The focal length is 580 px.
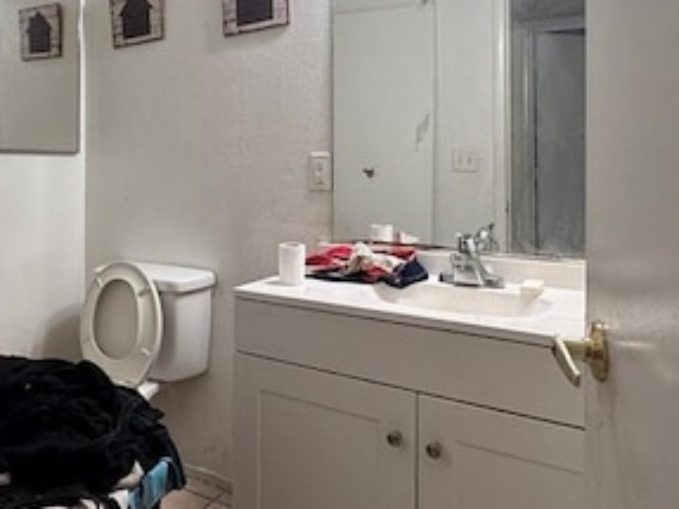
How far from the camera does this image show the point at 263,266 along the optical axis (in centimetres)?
204

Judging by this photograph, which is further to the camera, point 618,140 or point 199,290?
point 199,290

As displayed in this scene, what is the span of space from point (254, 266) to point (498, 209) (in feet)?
2.66

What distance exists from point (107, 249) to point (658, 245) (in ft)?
6.73

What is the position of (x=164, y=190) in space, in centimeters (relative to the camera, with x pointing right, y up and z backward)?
(-69, 25, -214)

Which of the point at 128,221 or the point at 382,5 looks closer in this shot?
the point at 382,5

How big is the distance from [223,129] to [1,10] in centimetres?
92

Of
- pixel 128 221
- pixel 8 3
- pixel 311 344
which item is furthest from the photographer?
pixel 128 221

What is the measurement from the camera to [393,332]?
142 centimetres

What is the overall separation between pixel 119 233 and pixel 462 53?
4.70 feet

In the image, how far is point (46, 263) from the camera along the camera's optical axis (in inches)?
84.6

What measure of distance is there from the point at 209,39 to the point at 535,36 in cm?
106

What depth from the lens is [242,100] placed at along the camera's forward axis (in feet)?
6.48

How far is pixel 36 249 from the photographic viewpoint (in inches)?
82.7

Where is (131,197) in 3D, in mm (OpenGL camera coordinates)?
(-843, 232, -2200)

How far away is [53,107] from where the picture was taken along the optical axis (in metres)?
2.08

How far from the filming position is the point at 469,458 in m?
1.38

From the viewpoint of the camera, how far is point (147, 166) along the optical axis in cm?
216

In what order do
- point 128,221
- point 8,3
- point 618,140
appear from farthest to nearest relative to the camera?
point 128,221 > point 8,3 > point 618,140

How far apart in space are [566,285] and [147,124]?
4.92 ft

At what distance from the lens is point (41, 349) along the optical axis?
2154 mm

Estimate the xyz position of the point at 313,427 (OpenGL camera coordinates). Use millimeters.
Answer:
(-88, -410, -1532)

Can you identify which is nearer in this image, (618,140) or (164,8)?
(618,140)
